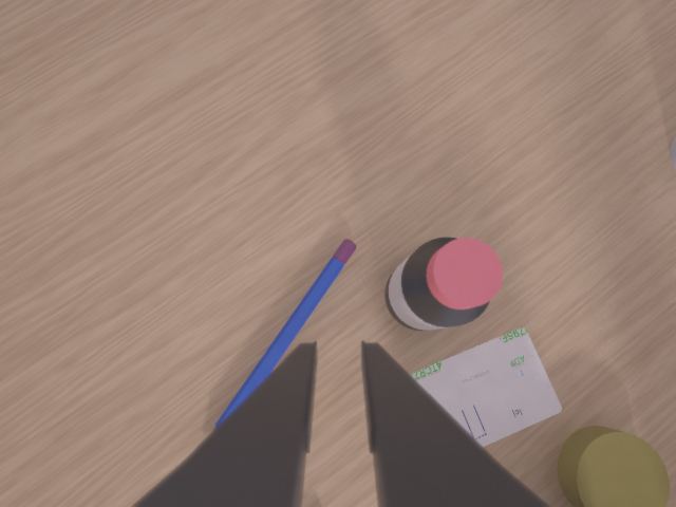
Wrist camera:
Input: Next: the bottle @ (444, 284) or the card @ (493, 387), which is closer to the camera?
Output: the bottle
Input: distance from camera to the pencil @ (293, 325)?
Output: 10.9in
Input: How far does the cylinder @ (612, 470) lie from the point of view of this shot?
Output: 10.2in
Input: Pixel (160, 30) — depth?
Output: 12.5in
